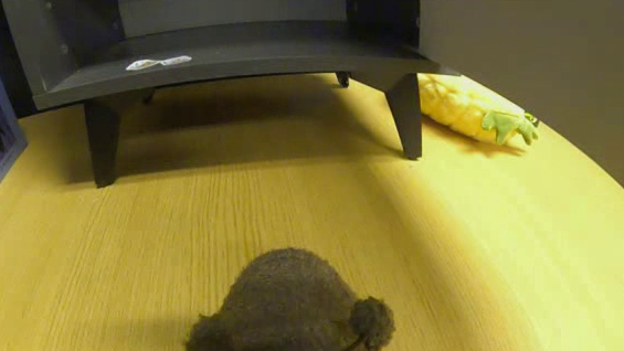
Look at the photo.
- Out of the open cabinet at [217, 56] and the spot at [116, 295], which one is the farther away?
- the open cabinet at [217, 56]
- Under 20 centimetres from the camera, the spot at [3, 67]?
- nope
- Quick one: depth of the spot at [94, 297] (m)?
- 0.211 metres
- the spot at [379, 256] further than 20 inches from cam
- nope
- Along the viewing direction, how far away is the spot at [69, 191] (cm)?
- 33.1 centimetres
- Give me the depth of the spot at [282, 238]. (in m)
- 0.281 metres
